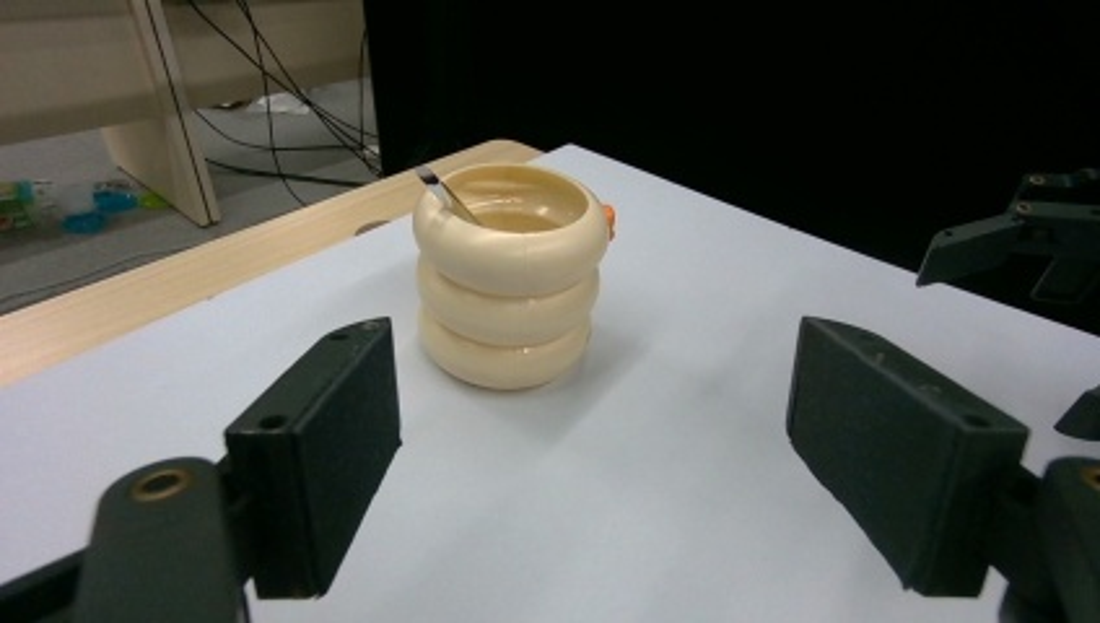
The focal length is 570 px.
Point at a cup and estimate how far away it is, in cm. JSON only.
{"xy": [507, 266], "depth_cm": 25.9}
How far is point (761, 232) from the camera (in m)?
0.51
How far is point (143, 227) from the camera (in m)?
1.54
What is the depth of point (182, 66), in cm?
132.6
